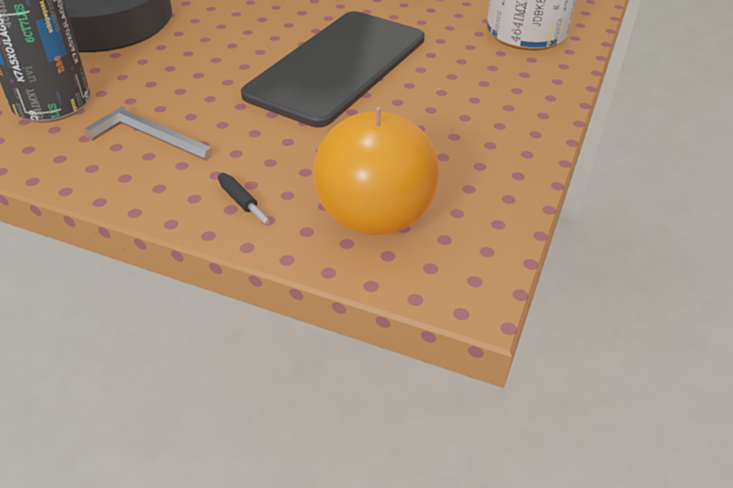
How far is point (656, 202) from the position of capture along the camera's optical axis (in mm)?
1467

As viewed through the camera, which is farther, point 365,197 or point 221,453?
point 221,453

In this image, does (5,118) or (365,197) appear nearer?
(365,197)

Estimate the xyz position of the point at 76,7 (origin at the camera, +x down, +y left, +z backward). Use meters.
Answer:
(-0.176, 0.215, -0.530)

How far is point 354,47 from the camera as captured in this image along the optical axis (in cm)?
54.7

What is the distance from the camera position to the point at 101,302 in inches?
48.99

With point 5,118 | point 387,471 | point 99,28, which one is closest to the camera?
point 5,118

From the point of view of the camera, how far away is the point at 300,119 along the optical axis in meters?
0.482

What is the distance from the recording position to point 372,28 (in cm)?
57.0

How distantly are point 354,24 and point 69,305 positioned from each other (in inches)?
34.70

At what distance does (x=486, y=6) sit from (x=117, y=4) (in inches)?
12.01

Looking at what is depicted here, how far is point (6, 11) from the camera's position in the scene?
0.422 meters

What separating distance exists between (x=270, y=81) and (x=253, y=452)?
0.683m

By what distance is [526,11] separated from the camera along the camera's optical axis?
539 millimetres

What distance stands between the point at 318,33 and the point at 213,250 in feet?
0.802

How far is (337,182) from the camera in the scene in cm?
36.7

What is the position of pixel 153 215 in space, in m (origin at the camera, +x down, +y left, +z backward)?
(-0.017, 0.124, -0.414)
